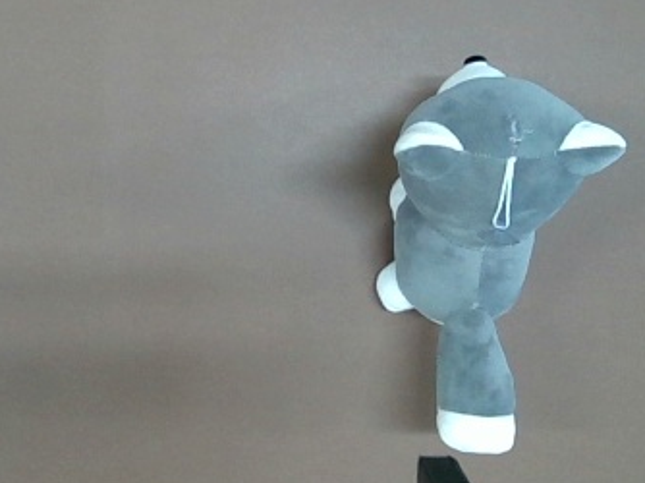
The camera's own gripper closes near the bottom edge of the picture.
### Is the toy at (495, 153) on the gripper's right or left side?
right

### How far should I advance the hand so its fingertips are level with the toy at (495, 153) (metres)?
0.296

